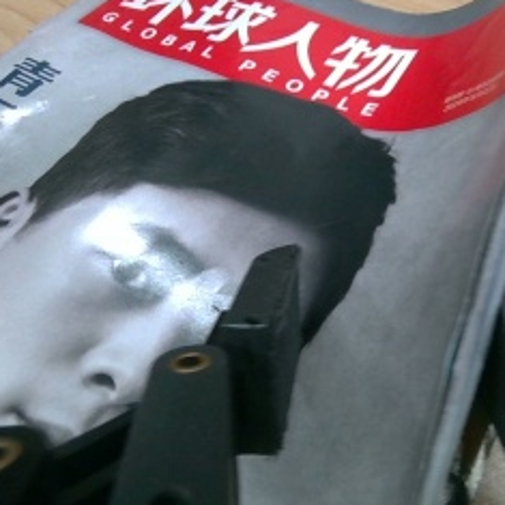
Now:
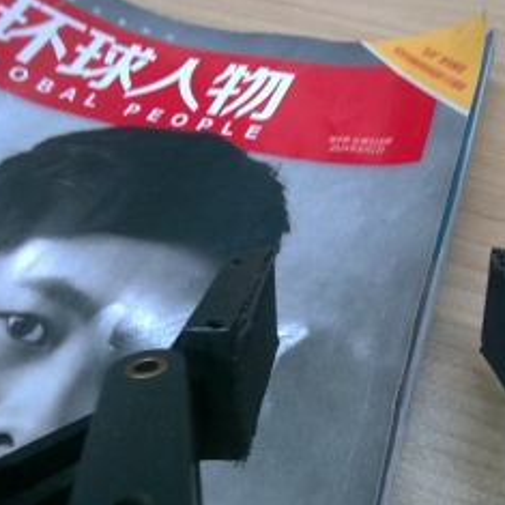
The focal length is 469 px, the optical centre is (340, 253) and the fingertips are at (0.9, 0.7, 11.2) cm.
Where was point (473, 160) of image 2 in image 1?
out of view
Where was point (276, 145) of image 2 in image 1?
[391, 121]
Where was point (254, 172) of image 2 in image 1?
[367, 149]
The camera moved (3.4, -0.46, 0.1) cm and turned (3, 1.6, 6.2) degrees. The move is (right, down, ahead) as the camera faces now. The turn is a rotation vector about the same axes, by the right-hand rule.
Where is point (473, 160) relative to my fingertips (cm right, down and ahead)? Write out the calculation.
In image 1: out of view, so can't triangulate
Estimated depth ≈ 14.9 cm
Right of the camera = (x − centre x) × depth / focal length = (473 − 340) × 14.9 / 469 = 4.2 cm
Down from the camera = (y − centre y) × depth / focal length = (160 − 253) × 14.9 / 469 = -3.0 cm
Offset = (right, down, depth) − fingertips = (4.2, -3.0, 14.9) − (0.9, 0.7, 11.2) = (3.3, -3.7, 3.7) cm
Would closing now pinch that exact spot? no
